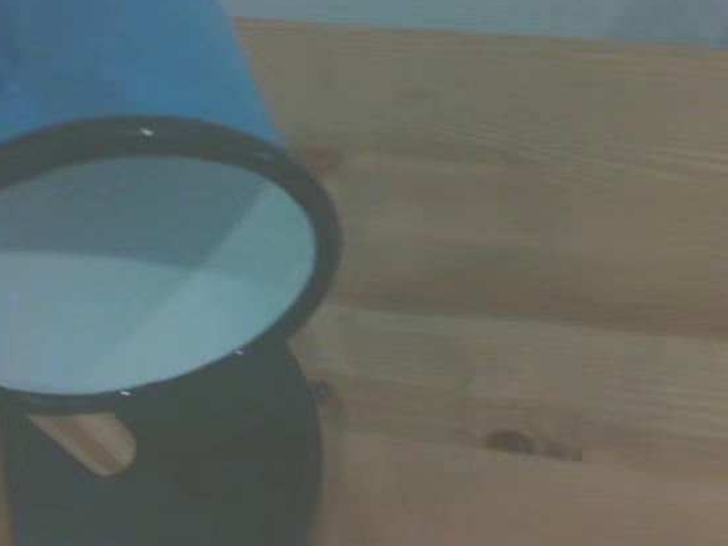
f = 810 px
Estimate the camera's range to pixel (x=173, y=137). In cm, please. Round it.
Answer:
around 15 cm
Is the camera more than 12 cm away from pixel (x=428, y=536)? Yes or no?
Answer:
yes
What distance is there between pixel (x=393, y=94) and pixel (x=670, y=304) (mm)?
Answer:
around 170 mm
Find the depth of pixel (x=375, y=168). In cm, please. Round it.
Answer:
around 39 cm
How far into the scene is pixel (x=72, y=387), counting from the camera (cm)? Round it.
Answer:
around 21 cm
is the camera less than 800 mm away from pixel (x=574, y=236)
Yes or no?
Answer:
yes
